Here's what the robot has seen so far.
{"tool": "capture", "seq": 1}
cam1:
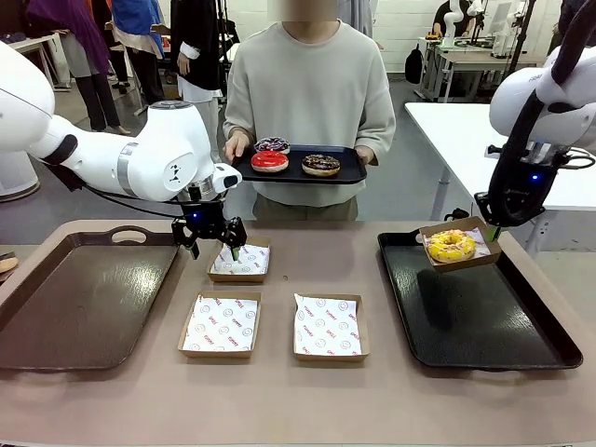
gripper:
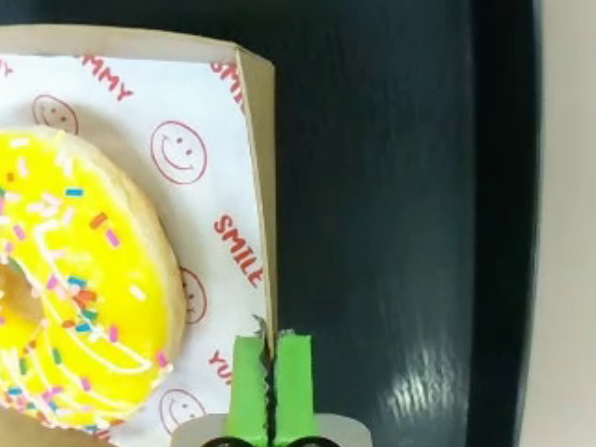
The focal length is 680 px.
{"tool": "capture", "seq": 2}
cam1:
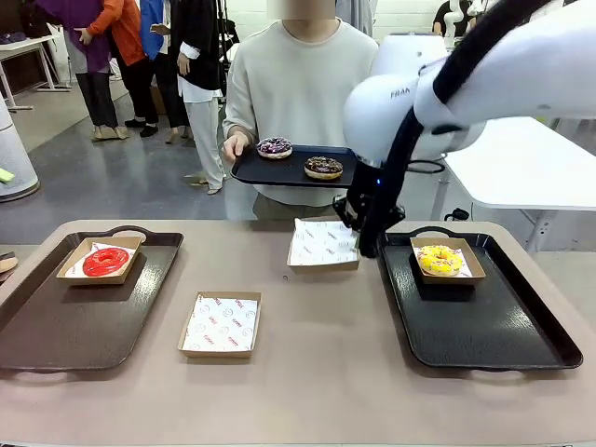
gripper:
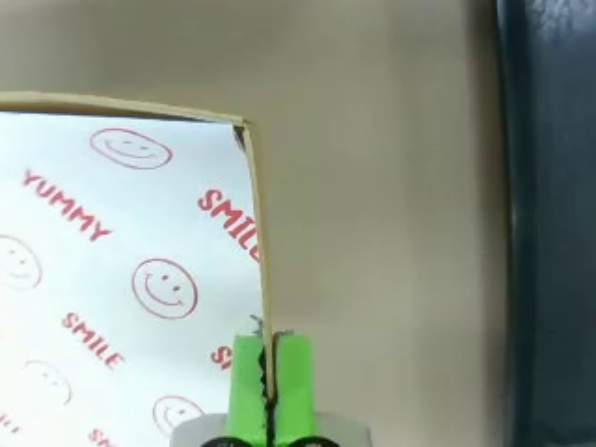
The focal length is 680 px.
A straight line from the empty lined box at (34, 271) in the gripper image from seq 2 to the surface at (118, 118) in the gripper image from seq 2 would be 1.8 inches long.
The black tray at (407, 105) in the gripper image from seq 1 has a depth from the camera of 9.4 inches.
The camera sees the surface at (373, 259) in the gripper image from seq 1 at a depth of 10.4 inches.
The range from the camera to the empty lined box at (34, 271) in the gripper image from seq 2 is 5.9 inches.
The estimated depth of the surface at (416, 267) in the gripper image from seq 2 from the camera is 11.9 inches.
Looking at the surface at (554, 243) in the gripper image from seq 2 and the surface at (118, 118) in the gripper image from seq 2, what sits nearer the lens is the surface at (118, 118) in the gripper image from seq 2.
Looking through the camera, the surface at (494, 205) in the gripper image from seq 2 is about 11.4 inches away.
